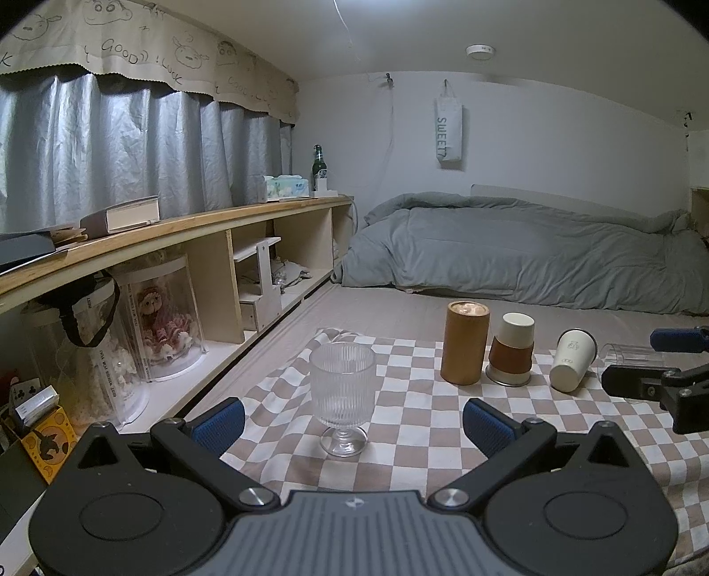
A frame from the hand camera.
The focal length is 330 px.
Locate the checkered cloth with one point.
(421,426)
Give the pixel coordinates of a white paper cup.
(573,359)
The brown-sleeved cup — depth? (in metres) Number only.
0.486
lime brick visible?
no
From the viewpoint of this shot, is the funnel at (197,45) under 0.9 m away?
not in view
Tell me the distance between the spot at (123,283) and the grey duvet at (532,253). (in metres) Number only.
1.265
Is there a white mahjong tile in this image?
no
